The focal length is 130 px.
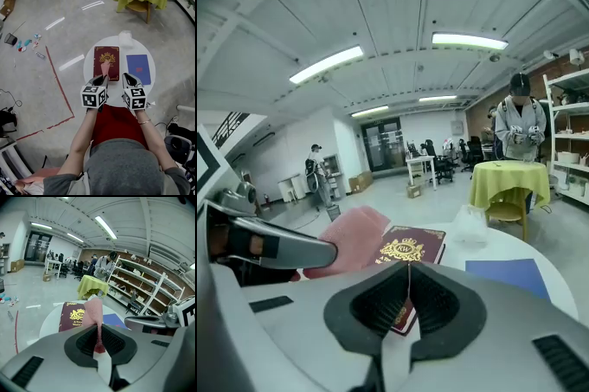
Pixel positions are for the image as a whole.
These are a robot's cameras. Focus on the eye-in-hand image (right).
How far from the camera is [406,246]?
0.27 metres

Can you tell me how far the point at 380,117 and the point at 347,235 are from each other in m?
5.62

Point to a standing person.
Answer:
[521, 128]

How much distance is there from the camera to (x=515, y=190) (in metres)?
1.02

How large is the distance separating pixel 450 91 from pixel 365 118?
328.5 centimetres

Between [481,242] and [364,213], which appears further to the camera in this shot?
[481,242]

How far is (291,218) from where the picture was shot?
2.92 m

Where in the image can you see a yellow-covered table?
(509, 182)

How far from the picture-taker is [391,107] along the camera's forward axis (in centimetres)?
414.1

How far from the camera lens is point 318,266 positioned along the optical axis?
0.384 ft

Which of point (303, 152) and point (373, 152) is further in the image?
point (373, 152)

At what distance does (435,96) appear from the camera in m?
3.30

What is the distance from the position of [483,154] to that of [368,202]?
3.10 metres

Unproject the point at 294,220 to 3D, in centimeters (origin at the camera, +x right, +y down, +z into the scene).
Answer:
(-246.8, 58.9, 291.3)

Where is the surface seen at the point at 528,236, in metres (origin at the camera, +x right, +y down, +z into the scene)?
(1.318, 0.408, 0.859)

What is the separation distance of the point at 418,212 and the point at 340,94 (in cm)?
367.8

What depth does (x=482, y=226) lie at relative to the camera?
28.1 centimetres

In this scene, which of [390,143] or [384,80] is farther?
[390,143]

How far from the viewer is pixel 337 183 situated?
3941 mm
